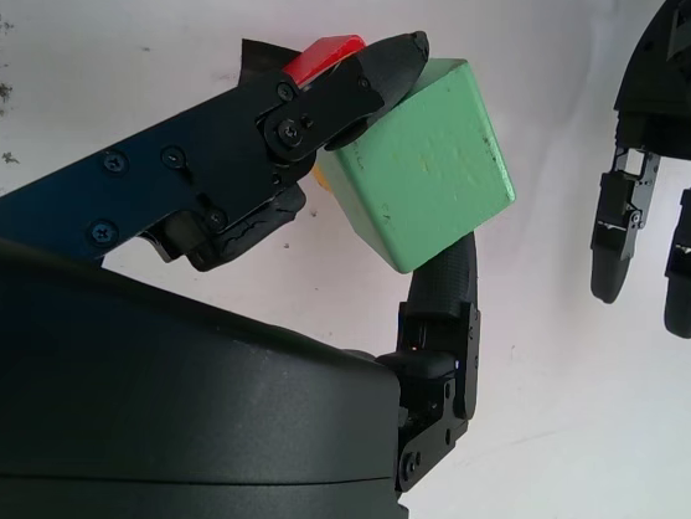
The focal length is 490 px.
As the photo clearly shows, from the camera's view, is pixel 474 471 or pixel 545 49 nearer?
pixel 545 49

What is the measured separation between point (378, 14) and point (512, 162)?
0.137 meters

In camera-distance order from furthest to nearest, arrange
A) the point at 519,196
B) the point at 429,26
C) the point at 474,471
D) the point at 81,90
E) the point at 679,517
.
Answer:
the point at 679,517 → the point at 474,471 → the point at 519,196 → the point at 429,26 → the point at 81,90

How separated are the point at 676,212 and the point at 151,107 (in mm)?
424

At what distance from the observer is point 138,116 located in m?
0.243

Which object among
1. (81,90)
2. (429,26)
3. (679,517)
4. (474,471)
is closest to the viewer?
(81,90)

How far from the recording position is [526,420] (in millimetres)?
446

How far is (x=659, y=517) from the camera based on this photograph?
624 mm

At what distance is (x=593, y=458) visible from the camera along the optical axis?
51.3 cm

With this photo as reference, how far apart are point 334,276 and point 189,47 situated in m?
0.155

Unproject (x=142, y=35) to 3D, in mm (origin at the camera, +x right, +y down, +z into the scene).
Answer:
(-96, -106, 230)

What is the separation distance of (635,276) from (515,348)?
0.134m

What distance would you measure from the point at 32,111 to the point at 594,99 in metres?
0.344

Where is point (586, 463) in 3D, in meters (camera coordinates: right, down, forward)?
(0.256, 0.217, 0.511)

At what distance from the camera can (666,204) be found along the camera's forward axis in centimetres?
40.7

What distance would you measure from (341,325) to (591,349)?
25.7 cm

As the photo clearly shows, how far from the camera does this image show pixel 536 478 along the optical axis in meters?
0.487

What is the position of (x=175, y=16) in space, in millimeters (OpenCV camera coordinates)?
(-81, -116, 232)

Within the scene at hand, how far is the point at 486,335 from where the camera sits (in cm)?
38.7

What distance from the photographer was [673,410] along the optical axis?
53.8 cm

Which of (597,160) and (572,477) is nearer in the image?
(597,160)

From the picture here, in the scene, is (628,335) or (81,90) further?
(628,335)

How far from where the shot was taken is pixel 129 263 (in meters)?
0.268
